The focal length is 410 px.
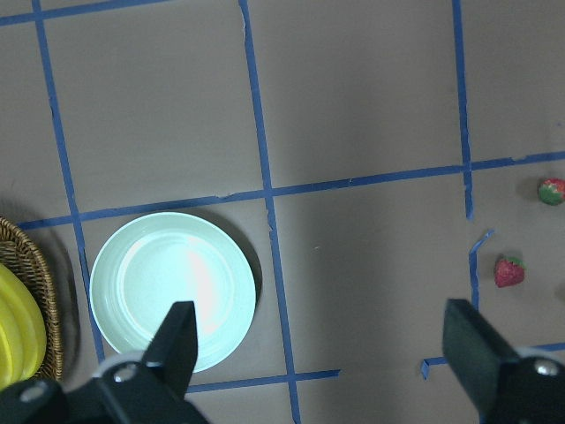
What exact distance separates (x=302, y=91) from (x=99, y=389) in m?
0.430

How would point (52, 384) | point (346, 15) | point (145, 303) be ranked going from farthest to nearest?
1. point (145, 303)
2. point (346, 15)
3. point (52, 384)

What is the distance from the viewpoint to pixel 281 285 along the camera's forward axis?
20.13 inches

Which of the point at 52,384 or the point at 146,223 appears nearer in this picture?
the point at 52,384

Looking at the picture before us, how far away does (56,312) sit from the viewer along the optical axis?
479mm

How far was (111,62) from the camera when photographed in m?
0.479

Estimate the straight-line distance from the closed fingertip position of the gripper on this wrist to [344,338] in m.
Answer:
0.384

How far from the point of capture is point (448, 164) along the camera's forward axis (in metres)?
0.490

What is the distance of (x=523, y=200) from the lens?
1.624ft

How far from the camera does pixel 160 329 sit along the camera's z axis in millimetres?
123

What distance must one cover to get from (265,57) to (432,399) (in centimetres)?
47.2

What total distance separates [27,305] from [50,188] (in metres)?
0.138

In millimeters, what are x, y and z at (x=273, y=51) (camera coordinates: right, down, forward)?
(-19, -183, 476)

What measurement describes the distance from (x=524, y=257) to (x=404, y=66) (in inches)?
10.77

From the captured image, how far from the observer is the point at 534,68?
18.72 inches

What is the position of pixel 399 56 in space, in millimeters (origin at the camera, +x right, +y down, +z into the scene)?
(126, -177, 475)

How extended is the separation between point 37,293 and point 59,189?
0.421ft

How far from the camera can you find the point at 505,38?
1.547ft

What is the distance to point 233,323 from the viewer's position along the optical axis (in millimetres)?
502

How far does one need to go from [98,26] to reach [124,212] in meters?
0.218

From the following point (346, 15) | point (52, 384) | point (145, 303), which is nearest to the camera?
point (52, 384)

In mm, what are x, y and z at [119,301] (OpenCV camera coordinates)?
(-208, 112, 505)

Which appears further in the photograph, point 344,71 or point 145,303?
point 145,303

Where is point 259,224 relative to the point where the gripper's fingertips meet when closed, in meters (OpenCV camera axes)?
(-0.049, -0.021, 0.343)

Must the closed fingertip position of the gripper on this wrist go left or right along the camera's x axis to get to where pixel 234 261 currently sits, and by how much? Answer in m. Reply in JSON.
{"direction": "left", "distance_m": 0.078}

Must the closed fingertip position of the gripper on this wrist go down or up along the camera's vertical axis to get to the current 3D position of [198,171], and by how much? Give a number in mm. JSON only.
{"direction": "up", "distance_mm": 85}
